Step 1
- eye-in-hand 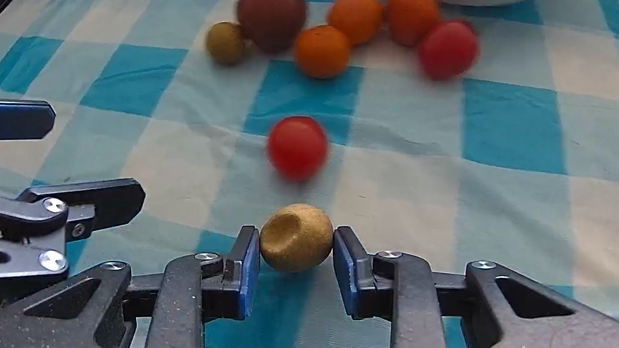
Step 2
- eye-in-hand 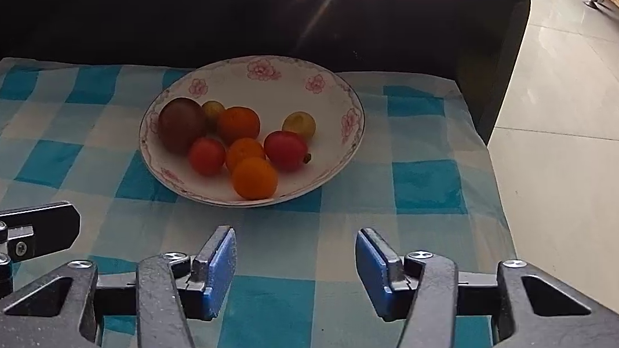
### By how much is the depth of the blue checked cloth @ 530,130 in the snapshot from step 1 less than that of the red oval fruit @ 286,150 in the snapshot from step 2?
11.8 cm

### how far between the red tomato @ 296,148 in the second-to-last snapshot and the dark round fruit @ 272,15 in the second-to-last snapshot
8.5 cm

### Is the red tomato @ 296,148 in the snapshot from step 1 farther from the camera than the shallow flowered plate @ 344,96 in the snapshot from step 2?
no

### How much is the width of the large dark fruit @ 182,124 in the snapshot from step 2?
4.2 cm

